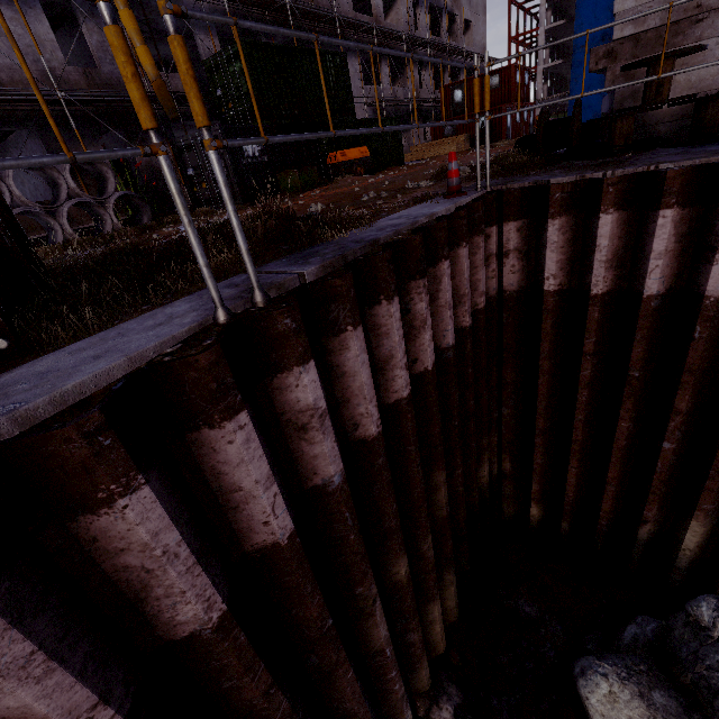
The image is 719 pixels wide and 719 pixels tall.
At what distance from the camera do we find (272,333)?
6.17 ft

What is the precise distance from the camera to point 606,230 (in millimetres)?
3906

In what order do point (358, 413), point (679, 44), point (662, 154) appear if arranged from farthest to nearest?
point (679, 44), point (662, 154), point (358, 413)

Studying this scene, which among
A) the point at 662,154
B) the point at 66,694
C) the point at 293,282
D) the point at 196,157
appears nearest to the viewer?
the point at 66,694

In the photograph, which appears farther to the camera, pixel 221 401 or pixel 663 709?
pixel 663 709

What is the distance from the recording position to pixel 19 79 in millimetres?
11938

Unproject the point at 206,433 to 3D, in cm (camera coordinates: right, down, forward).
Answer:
(-71, 34, 167)

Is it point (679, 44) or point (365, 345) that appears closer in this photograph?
point (365, 345)

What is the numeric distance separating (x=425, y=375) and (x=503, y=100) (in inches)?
1358

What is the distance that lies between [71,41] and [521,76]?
30432 mm

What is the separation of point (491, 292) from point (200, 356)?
13.6ft

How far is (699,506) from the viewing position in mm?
4758

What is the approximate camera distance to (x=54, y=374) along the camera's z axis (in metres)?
1.57

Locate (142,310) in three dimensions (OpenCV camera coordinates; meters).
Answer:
(-1.48, -0.33, 2.45)

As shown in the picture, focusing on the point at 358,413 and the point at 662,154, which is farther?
the point at 662,154

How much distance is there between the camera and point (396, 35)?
85.8 ft

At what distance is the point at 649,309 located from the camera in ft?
13.2

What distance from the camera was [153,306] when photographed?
8.29ft

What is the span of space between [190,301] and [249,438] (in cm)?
104

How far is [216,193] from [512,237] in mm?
12352

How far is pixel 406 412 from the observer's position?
316 centimetres

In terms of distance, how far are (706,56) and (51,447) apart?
323 inches

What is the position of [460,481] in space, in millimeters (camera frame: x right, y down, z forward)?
(1313, 1592, 4695)
